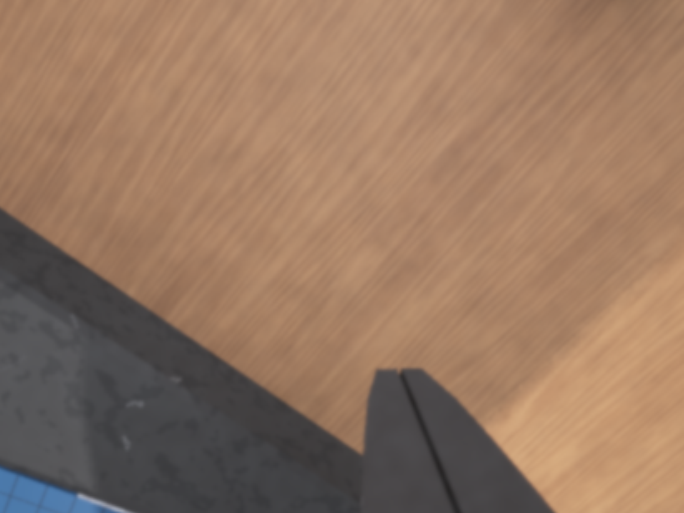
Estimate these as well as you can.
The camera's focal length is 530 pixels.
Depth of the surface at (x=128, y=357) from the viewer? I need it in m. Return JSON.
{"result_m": 0.128}

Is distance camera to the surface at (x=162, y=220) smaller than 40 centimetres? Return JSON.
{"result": false}

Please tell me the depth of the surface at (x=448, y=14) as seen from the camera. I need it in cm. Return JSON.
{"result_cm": 71.4}

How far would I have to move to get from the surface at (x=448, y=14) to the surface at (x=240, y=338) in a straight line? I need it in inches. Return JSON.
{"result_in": 21.3}

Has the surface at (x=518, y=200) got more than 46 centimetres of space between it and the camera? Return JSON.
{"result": true}

